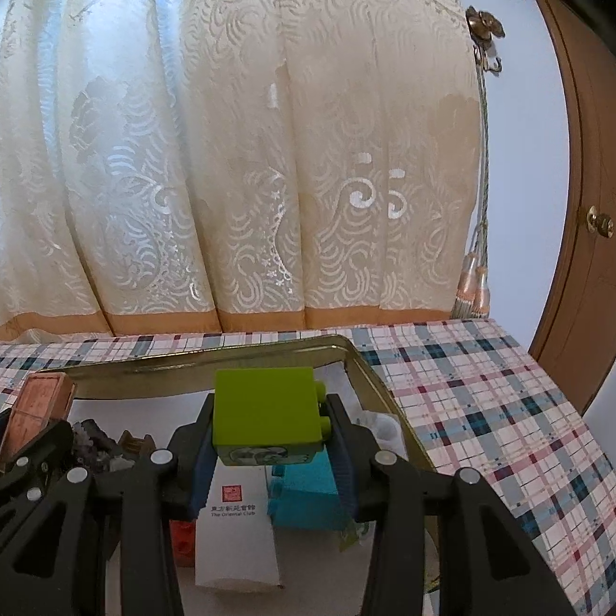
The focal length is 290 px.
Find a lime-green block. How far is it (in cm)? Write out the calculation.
Location: (266, 418)
Edge pixels: (213, 417), (319, 415)
Apparent span = sqrt((319 - 213)**2 + (417 - 415)**2) = 106 px
Physical span ~ 3.8 cm
Distance from the camera = focal length * physical span / apparent span = 290 * 3.8 / 106 = 10.4 cm
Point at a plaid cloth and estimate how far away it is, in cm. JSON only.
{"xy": [479, 403], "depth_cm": 21.7}
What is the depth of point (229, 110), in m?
0.207
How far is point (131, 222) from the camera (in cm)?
25.2
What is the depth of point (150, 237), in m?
0.263
